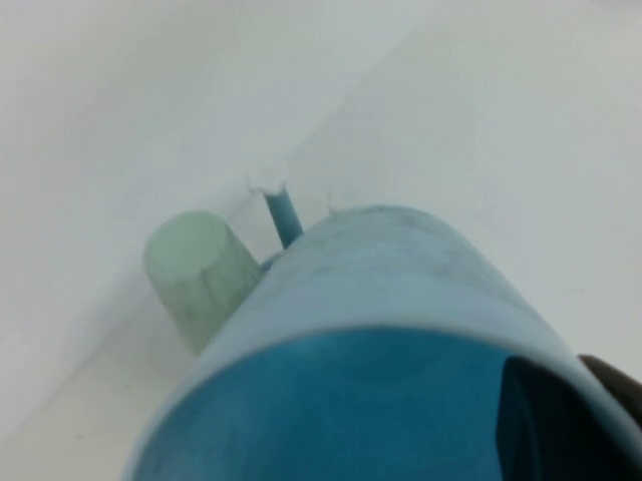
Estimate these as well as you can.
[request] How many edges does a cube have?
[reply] A cube has 12 edges.
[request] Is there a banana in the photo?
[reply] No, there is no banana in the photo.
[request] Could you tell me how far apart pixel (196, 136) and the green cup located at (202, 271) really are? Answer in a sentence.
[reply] In the real scene, pixel (196, 136) and the green cup located at (202, 271) are separated by 203 mm, point to point.
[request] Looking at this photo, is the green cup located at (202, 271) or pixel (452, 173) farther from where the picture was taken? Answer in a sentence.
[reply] Of the two, the green cup located at (202, 271) and pixel (452, 173), the farther is pixel (452, 173).
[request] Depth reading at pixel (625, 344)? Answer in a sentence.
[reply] The distance from the camera to pixel (625, 344) is 442 mm.
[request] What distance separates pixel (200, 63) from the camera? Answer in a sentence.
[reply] Looking through the camera, pixel (200, 63) is about 529 mm away.
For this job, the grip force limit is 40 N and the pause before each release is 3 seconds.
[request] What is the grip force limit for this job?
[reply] The grip force limit is 40 N.
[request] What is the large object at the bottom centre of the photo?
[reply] A blue cup
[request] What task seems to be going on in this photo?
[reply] The gripper seems to be picking up or moving a cup.
